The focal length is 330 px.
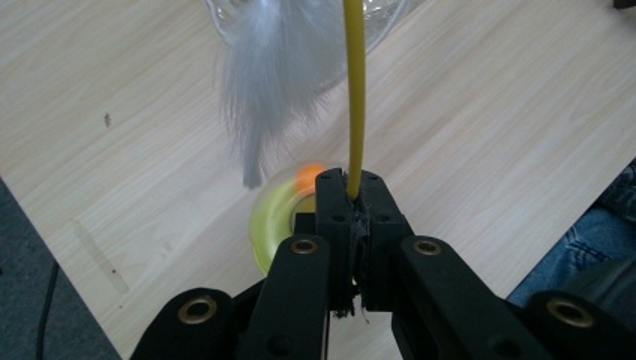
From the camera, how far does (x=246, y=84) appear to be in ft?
1.11

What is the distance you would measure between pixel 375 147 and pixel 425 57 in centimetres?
11.7

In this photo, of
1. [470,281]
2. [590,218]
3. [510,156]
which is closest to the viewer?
[470,281]

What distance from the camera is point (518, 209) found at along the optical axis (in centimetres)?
30.5

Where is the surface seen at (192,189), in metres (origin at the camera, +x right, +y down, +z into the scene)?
(-0.120, 0.009, 0.311)

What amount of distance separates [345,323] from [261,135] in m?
0.19

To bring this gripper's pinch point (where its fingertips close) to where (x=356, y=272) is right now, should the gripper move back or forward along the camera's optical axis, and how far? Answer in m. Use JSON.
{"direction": "back", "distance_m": 0.022}

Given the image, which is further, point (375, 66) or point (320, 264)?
point (375, 66)

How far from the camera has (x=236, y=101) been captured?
0.33 m

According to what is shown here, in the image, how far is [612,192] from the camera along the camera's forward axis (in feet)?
1.07

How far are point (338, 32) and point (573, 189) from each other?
0.905 feet

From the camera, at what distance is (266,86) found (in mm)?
334

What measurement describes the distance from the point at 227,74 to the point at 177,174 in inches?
4.60

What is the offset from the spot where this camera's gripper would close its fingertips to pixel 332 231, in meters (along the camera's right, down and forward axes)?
(-0.006, 0.006, -0.026)

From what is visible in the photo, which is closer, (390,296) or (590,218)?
(390,296)

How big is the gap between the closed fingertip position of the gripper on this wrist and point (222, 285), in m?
0.22

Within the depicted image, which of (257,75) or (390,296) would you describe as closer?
(390,296)

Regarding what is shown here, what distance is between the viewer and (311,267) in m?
0.07

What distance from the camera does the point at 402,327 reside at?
0.249 ft

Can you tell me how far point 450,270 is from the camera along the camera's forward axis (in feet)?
0.21

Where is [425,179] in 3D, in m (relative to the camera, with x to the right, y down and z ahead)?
(0.103, -0.001, 0.312)

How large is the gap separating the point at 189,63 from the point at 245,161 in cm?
12.8

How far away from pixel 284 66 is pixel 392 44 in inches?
4.71

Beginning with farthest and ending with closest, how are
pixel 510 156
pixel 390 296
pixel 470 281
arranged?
pixel 510 156 → pixel 390 296 → pixel 470 281

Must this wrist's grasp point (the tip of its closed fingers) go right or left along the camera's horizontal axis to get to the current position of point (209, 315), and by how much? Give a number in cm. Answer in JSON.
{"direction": "left", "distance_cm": 2.9}

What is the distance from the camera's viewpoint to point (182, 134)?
326 millimetres

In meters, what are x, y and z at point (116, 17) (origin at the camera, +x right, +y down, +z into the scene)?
(-0.227, -0.183, 0.362)
